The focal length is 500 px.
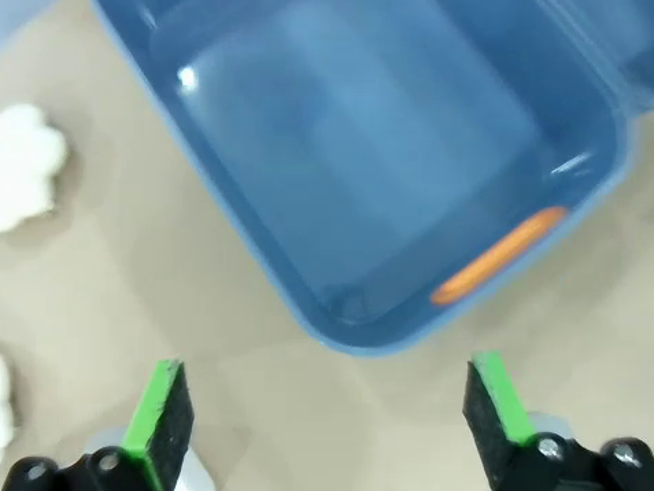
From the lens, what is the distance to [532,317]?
307mm

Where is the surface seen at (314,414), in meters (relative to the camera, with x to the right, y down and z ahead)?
(-0.008, 0.107, 0.303)

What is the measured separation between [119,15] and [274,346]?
227mm

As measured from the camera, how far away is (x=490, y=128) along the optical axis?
12.31 inches

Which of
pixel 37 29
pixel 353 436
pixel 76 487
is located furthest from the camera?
pixel 37 29

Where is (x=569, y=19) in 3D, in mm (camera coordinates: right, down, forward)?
(130, -121, 226)

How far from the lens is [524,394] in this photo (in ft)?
0.991

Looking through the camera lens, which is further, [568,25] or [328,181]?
[328,181]

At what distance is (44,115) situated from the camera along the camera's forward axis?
309 millimetres

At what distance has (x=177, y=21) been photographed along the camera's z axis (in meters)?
0.323

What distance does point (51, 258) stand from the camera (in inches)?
12.37

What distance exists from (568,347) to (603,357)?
0.031 m

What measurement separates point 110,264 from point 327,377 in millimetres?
162

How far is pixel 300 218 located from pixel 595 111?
0.617 feet

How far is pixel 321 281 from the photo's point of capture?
1.001 feet

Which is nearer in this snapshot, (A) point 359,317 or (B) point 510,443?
(B) point 510,443

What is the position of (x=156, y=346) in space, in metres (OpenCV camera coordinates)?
(-0.111, 0.066, 0.307)

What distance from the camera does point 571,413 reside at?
0.300 metres

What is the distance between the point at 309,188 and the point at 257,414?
148 millimetres

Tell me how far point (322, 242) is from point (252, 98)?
0.107 m

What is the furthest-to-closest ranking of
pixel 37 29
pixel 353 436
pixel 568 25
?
pixel 37 29 → pixel 353 436 → pixel 568 25

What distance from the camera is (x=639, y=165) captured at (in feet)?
1.038

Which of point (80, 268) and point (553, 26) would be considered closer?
point (553, 26)
